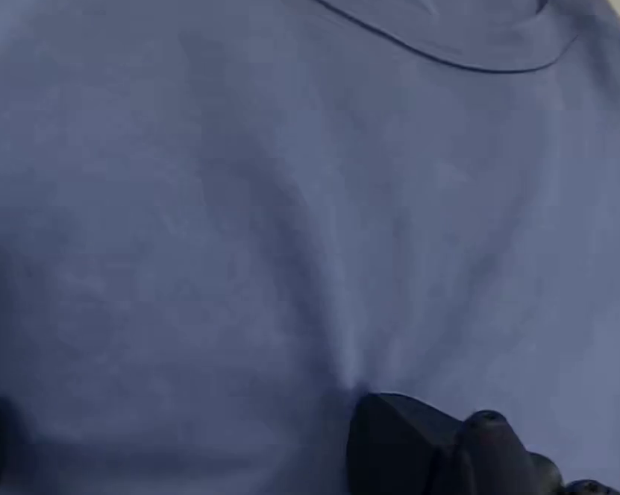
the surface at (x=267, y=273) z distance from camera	9 centimeters
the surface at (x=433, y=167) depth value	11 centimeters
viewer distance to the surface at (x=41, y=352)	8 centimeters
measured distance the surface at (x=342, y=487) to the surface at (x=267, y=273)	5 centimeters
